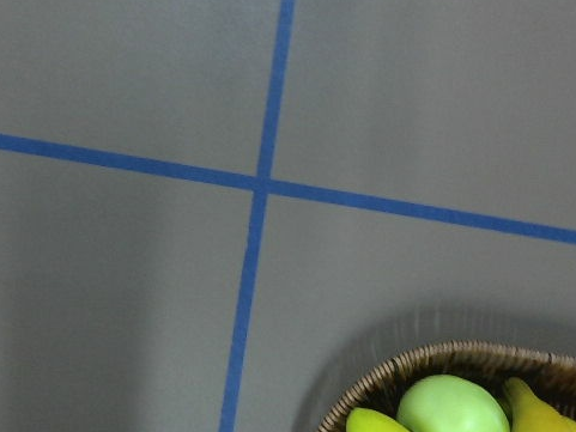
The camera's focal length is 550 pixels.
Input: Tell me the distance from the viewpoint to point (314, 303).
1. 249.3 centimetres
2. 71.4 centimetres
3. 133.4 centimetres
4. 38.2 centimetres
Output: 4
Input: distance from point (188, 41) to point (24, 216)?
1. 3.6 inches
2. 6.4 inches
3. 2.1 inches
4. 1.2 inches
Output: 2
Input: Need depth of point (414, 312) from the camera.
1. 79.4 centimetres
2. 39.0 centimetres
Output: 2
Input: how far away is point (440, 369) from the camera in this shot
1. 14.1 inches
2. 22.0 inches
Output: 1
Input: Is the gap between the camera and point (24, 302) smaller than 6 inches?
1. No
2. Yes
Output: 1
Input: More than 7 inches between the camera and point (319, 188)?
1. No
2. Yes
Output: 2
